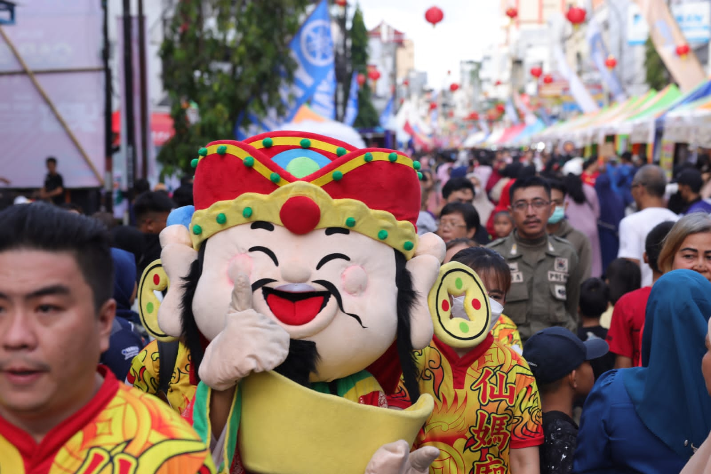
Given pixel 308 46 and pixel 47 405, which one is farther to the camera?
pixel 308 46

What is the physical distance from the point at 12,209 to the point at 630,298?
330 centimetres

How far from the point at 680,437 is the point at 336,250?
129cm

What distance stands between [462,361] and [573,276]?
2.58m

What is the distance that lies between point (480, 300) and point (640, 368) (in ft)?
2.25

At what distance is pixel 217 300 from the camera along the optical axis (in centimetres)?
241

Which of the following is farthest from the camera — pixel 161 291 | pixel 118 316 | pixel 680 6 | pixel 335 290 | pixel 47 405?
pixel 680 6

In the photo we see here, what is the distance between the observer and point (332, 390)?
8.39ft

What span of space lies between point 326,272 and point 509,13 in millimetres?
21860

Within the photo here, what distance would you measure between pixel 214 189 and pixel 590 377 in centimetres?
182

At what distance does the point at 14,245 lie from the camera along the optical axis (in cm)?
166

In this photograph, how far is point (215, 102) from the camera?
40.0 feet

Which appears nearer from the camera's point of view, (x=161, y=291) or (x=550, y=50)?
(x=161, y=291)

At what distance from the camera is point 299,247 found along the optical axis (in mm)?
2420

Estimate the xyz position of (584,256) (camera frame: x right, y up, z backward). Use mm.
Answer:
(1609, -134, -5969)

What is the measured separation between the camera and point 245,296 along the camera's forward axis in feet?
7.46

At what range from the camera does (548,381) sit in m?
3.36

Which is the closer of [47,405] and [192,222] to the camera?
[47,405]

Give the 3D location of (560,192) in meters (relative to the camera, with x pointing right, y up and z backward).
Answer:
(1.66, 0.36, -6.88)

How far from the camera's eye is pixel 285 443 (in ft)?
7.73

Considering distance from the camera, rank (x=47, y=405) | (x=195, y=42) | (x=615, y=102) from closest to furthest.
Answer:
(x=47, y=405)
(x=195, y=42)
(x=615, y=102)

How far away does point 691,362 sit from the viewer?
2688mm

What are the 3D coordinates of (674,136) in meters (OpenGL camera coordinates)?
(5.15, 1.62, -13.67)
